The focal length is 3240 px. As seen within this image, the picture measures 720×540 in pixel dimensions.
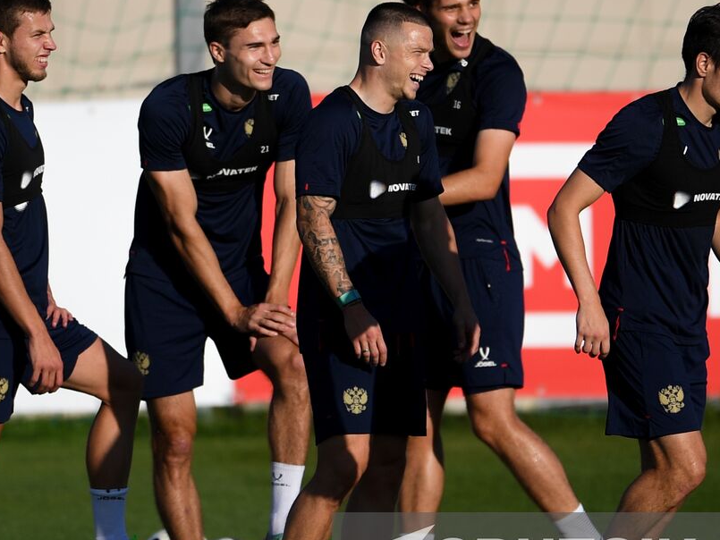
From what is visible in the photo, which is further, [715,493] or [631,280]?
[715,493]

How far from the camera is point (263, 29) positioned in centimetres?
1249

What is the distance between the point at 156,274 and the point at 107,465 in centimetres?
86

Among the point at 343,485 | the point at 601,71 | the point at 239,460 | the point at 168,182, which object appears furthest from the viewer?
the point at 601,71

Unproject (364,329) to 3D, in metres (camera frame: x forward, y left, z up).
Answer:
(10.45, -0.01, -0.19)

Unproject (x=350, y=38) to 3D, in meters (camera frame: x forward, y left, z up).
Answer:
(28.89, 0.09, 2.06)

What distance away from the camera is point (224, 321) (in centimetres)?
1340

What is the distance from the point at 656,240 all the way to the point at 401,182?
99 cm

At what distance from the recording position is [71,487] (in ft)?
66.5

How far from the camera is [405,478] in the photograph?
13.6 metres

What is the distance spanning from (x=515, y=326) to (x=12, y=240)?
2246 millimetres

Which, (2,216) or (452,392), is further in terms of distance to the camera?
(452,392)

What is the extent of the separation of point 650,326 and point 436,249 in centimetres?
82

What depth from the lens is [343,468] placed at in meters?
10.8

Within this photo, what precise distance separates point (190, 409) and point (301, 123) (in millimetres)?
1267

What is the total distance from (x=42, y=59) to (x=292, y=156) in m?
1.85

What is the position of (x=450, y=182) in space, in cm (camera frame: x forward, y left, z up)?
(1298, -36, 35)

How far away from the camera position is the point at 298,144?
36.7 feet

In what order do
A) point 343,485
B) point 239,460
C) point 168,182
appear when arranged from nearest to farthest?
1. point 343,485
2. point 168,182
3. point 239,460

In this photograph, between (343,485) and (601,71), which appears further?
(601,71)

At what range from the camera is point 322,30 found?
28.9 meters

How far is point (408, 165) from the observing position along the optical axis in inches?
443

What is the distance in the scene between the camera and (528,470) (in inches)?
485
